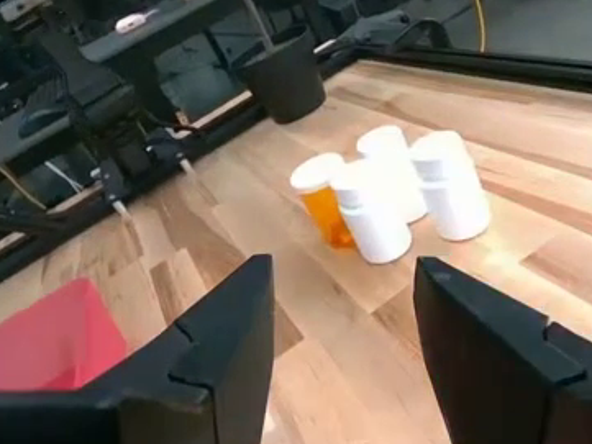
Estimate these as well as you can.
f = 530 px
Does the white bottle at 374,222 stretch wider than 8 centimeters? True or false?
False.

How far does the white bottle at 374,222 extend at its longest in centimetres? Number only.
7.8

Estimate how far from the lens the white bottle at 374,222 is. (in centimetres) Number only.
37.6

